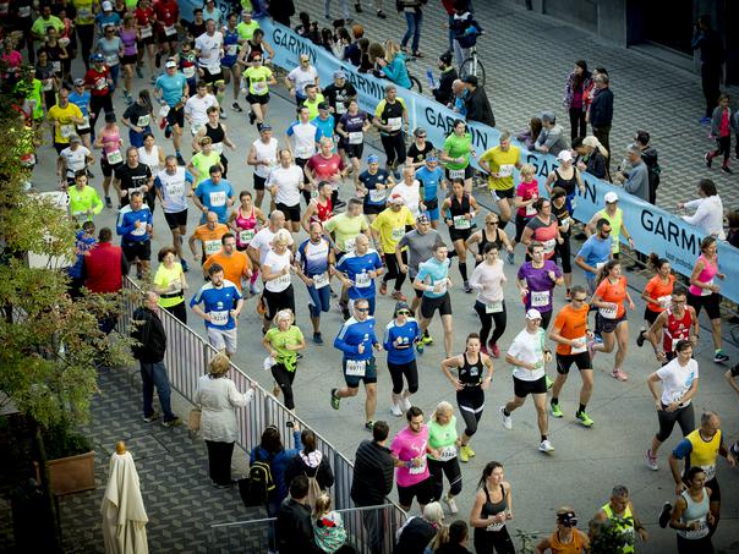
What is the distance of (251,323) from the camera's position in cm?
2155

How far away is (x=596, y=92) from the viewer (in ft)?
82.0

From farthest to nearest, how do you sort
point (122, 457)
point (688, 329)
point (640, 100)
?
point (640, 100) > point (688, 329) > point (122, 457)

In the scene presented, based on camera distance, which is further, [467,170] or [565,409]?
[467,170]

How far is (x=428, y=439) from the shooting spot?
16151mm

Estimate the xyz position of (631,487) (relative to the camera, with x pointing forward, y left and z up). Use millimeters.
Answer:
(17334, -2939, -2357)

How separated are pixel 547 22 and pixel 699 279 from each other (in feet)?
47.4

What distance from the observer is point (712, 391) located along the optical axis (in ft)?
62.9

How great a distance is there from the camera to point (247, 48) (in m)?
28.9

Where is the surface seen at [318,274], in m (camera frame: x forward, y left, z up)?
(20.26, 0.66, 0.03)

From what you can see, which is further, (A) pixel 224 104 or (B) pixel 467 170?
(A) pixel 224 104

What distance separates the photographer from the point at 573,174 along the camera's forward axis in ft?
72.3

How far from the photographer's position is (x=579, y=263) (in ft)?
65.1

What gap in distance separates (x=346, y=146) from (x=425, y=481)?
9.99 m

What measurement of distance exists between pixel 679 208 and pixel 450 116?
14.8ft

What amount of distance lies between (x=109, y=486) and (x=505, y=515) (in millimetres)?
4000

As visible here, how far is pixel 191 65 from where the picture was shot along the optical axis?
91.2ft

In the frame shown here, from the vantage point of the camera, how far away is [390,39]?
104ft

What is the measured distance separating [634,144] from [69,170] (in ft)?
28.5

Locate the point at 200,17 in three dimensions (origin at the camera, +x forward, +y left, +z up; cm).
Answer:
(3005, 328, 502)

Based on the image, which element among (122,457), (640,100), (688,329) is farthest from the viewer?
(640,100)

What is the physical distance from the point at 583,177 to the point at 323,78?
7.61 m

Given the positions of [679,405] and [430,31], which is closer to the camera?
[679,405]
